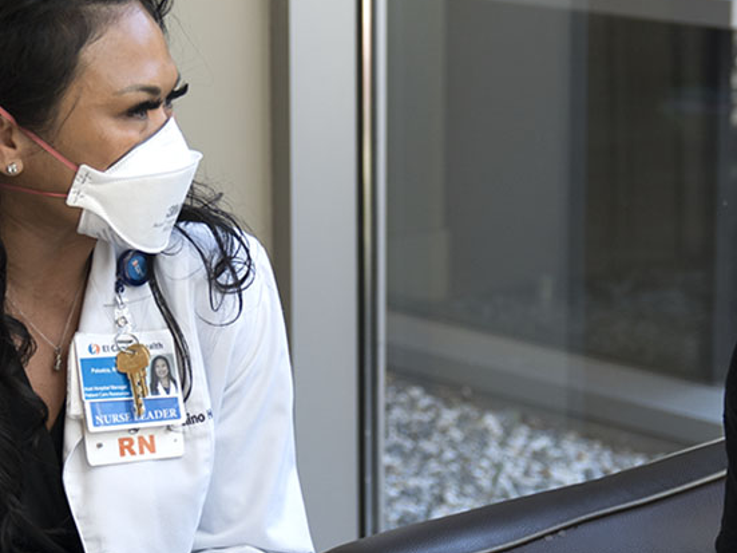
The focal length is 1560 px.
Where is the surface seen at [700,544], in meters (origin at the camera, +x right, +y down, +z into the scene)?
(0.44, 0.36, 2.07)

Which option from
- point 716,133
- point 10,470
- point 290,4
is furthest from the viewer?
point 716,133

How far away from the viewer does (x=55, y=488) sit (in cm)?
184

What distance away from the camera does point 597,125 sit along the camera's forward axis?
12.1 ft

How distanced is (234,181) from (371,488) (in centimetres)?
74

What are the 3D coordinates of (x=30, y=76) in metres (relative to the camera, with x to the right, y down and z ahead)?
(-0.40, -0.23, 1.85)

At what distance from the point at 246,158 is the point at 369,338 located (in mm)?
460

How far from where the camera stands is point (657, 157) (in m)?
3.70

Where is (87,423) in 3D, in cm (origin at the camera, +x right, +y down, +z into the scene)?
(-32, 17, 181)

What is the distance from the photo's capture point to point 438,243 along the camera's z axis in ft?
11.9

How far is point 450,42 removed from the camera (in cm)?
355

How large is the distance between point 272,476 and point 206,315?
0.22 metres

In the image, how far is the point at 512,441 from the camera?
3.82 meters

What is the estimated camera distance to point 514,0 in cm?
359

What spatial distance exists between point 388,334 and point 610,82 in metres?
0.80

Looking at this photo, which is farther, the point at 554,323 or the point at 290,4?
the point at 554,323

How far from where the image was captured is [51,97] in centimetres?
186

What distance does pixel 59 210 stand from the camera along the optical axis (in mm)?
1904

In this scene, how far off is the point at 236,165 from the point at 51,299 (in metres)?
1.18

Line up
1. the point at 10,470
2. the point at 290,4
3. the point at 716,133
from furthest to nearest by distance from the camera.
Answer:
1. the point at 716,133
2. the point at 290,4
3. the point at 10,470

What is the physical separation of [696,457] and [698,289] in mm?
1619

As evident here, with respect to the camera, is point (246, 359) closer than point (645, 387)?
Yes

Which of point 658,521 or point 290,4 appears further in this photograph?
point 290,4
